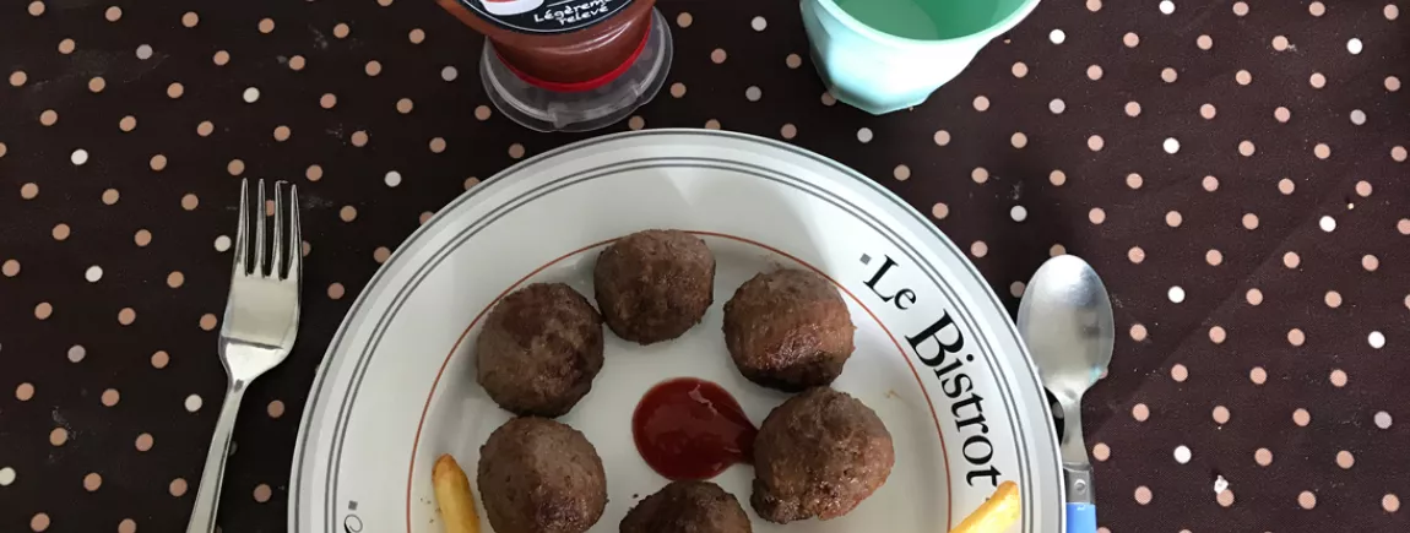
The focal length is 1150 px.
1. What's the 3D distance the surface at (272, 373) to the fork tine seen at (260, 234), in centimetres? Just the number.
4.6
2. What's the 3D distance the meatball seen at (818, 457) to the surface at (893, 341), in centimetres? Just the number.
5.6
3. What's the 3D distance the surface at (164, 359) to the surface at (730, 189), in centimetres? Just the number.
19.6
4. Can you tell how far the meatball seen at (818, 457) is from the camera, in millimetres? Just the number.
350
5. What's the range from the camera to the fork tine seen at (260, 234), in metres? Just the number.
0.383
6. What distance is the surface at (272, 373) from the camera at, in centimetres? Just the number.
38.0
